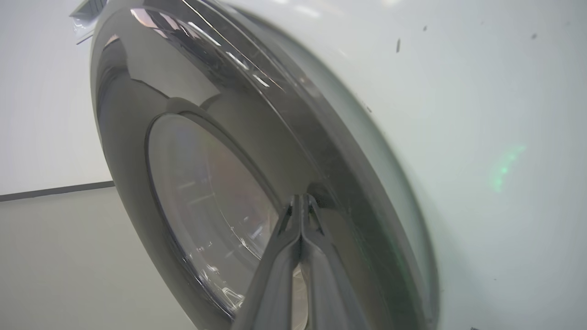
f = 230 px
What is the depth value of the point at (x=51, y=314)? 0.591 meters
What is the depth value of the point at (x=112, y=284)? 0.688 meters
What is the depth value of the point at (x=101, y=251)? 0.818 meters
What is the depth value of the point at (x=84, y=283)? 0.692 meters
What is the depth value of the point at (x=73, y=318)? 0.586 meters
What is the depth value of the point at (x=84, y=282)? 0.697 meters
